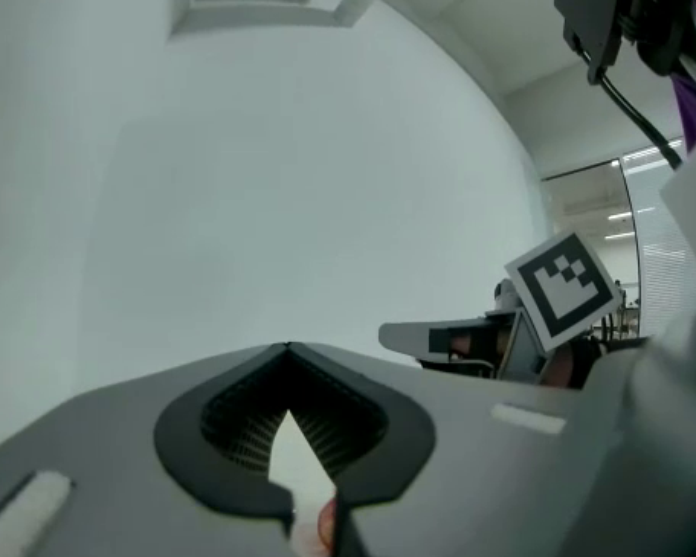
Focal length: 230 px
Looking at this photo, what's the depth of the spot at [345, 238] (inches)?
20.5 in.
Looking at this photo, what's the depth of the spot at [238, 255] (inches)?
15.4 in.
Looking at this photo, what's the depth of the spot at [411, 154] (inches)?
27.0 in.
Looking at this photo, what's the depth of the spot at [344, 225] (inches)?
20.5 in.
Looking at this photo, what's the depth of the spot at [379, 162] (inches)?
23.6 in.
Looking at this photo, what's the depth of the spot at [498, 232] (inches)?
39.5 in.
